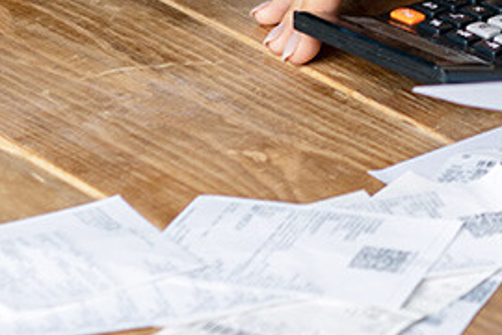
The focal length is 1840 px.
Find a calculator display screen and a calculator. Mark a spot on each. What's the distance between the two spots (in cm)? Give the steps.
Calculator display screen: at (411, 43), depth ≈ 80.8 cm
Calculator: at (476, 38), depth ≈ 81.2 cm
Offset across the image ≈ 2.9 cm
Depth offset = 81.2 − 80.8 = 0.4 cm
Straight-line distance = √(offset across the image² + depth offset²) = √(2.9² + 0.4²) = 2.9 cm
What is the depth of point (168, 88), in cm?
79.8
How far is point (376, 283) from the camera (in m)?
0.662
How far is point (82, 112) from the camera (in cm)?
77.5
